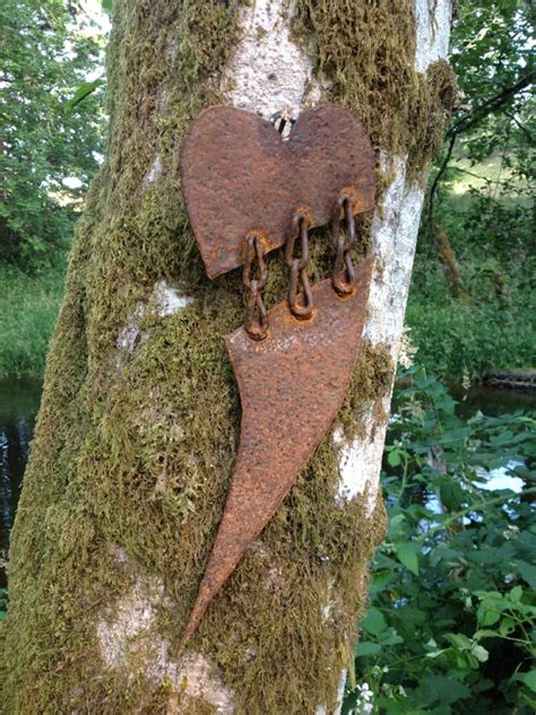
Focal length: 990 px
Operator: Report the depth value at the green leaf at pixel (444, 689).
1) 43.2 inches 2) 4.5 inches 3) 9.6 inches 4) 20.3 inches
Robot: 1)
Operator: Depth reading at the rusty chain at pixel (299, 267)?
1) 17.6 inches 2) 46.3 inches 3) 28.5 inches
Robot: 3)
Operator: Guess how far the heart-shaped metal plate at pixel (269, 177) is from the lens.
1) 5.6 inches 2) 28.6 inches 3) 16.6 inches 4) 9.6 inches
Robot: 2)
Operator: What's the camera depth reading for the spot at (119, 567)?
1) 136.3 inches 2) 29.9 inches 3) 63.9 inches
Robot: 2)
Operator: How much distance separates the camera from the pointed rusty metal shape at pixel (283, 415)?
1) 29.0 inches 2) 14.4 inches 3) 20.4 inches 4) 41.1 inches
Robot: 1)
